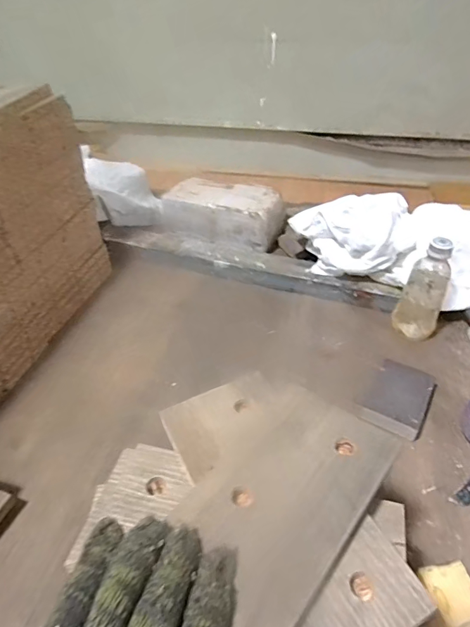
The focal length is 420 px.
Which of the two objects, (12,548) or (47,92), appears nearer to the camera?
(12,548)

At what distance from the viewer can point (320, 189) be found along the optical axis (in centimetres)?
110.4

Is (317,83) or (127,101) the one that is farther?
(127,101)

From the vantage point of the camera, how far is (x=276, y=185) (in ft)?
3.679

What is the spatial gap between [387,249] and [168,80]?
32.76 inches

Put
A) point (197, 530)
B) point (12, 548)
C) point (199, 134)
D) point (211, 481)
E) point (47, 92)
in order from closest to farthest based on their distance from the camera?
1. point (197, 530)
2. point (211, 481)
3. point (12, 548)
4. point (47, 92)
5. point (199, 134)

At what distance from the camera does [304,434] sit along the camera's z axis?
1.025 feet

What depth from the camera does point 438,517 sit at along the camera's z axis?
454mm

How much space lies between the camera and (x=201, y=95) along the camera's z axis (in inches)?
44.30

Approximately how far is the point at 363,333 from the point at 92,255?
1.592 ft

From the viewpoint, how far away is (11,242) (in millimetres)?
563

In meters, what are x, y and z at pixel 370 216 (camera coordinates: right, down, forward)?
(0.208, -0.148, 0.647)

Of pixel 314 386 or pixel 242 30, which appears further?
pixel 242 30

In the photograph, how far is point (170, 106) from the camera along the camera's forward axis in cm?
116.3

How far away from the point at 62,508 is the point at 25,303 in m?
0.290

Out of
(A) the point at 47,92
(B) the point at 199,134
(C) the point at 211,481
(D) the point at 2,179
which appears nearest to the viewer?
(C) the point at 211,481

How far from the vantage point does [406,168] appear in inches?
42.29

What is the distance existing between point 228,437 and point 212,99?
1.034m

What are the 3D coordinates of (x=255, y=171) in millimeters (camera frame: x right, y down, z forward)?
(56, -385, 1144)

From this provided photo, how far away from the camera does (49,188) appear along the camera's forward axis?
62.0 centimetres

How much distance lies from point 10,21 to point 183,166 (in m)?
0.581

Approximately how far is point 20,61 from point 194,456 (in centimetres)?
128.0

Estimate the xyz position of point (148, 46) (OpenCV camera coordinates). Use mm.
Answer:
(-230, -709, 1121)
